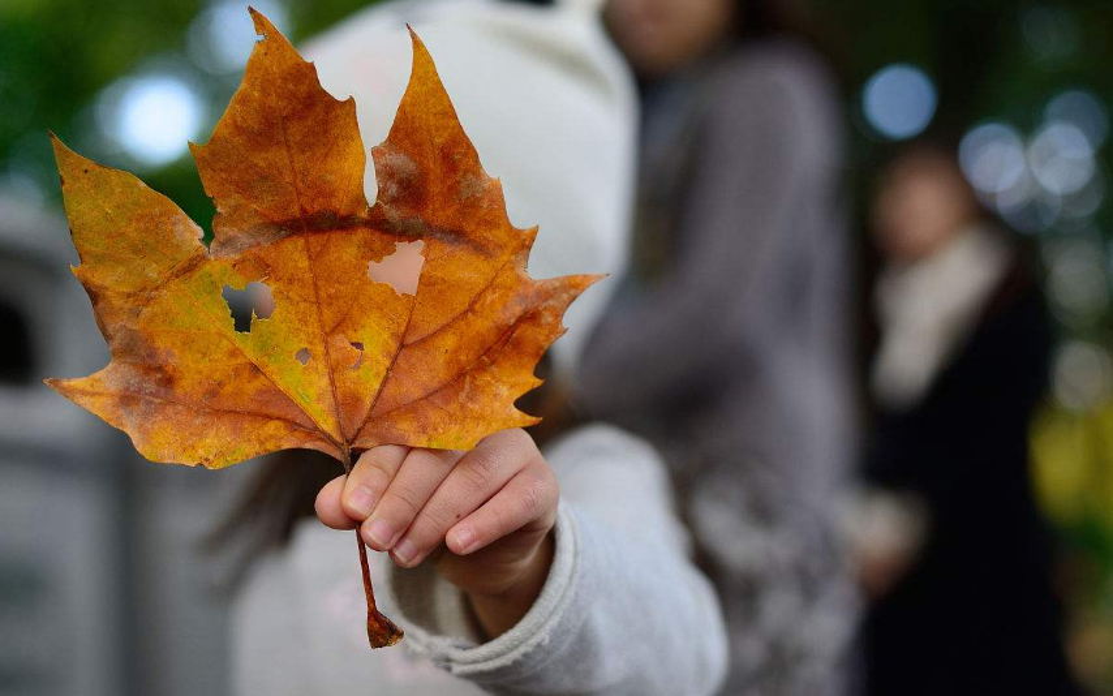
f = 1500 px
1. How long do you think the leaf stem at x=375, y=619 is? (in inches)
2.6 inches
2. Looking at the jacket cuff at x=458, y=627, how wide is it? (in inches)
2.8 inches
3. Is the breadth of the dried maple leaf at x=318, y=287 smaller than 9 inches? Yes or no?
yes
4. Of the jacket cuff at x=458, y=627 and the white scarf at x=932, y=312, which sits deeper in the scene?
the white scarf
